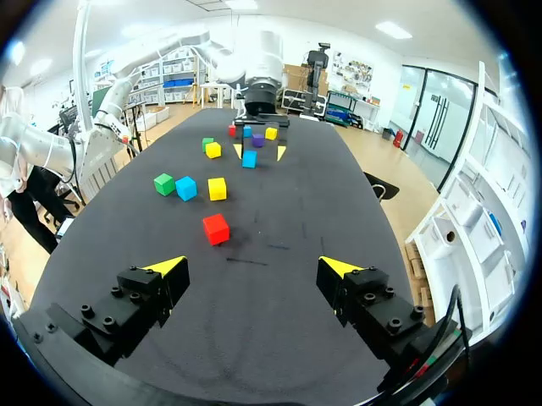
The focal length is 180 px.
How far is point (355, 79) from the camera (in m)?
3.350
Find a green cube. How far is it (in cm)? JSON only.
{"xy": [164, 183], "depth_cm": 30.9}
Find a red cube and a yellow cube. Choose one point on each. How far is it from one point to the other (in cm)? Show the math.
Red cube: pixel (217, 228), depth ≈ 24.4 cm
Yellow cube: pixel (217, 185), depth ≈ 31.7 cm
Offset across the image ≈ 6.7 cm
Depth offset = 31.7 - 24.4 = 7.3 cm
Total distance = √(offset across the image² + depth offset²) = √(6.7² + 7.3²) = 9.9 cm
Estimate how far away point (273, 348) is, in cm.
15.0
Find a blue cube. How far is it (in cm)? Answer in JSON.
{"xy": [187, 189], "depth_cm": 30.9}
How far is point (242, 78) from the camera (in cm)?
39.3
